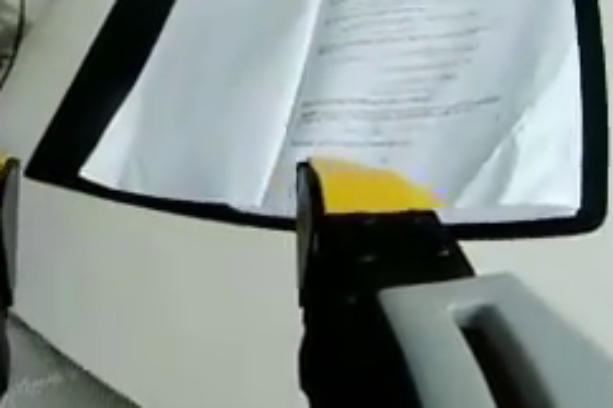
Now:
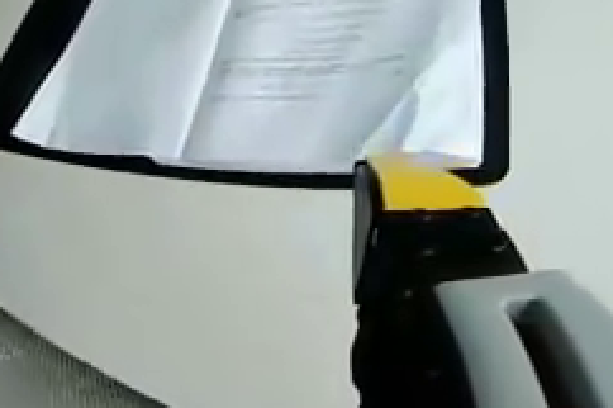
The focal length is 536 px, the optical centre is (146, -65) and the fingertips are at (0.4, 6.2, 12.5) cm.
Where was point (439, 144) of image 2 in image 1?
[539, 195]
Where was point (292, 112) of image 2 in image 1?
[382, 160]
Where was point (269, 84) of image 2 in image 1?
[357, 129]
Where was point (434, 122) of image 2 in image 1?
[534, 171]
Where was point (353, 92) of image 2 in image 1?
[447, 138]
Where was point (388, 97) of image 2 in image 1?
[485, 143]
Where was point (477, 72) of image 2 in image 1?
[576, 113]
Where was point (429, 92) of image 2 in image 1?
[528, 138]
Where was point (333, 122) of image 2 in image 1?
[426, 171]
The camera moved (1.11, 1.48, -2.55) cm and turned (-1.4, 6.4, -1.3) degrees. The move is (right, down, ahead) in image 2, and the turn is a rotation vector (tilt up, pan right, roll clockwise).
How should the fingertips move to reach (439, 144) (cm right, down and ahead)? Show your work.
Match in image 1: (539, 195)
Lens distortion: too large to triangulate
Depth by eye ≈ 22.3 cm
Right of the camera ≈ 14.6 cm
Down from the camera ≈ 10.4 cm
From the fingertips = (right, down, depth) - fingertips = (14.6, 10.4, 22.3) - (0.4, 6.2, 12.5) = (14.2, 4.2, 9.8) cm
Between the fingers? no
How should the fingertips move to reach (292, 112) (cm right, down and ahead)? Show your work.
Match in image 1: (382, 160)
Lens distortion: too large to triangulate
Depth by eye ≈ 29.7 cm
Right of the camera ≈ 8.7 cm
Down from the camera ≈ 10.5 cm
From the fingertips = (right, down, depth) - fingertips = (8.7, 10.5, 29.7) - (0.4, 6.2, 12.5) = (8.3, 4.3, 17.2) cm
Between the fingers? no
